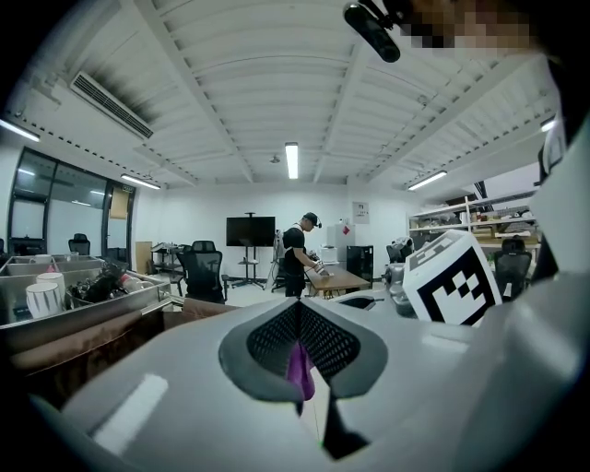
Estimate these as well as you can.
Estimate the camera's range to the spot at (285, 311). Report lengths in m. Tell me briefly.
The camera is separated from the spot at (285, 311) by 0.085 metres.
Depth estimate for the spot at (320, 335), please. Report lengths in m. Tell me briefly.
From where the picture was taken, the spot at (320, 335) is about 0.076 metres away.
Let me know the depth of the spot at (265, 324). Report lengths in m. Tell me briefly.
Looking through the camera, the spot at (265, 324) is about 0.067 metres away.
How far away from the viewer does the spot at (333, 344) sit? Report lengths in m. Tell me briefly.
The distance from the camera to the spot at (333, 344) is 0.066 metres.
